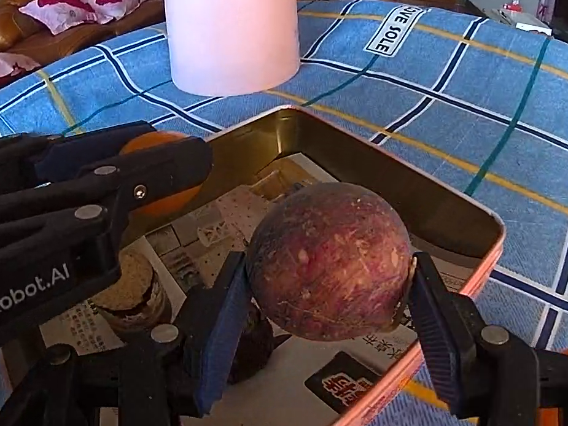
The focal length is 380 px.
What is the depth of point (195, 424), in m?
0.118
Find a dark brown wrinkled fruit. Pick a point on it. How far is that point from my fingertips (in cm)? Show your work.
Where the fingertips would meet: at (329, 267), depth ≈ 12.9 cm
Dark brown wrinkled fruit: at (330, 254), depth ≈ 9.5 cm
Forward = object depth − fingertip depth = 9.5 − 12.9 = -3.4 cm
Right of the fingertips ≈ 0.0 cm
Down from the fingertips ≈ -1.3 cm
Distance = √(forward² + right² + down²) = √((-3.4)² + 0.0² + (-1.3)²) = 3.6 cm
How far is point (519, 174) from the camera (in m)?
0.250
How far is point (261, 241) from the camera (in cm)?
10.5
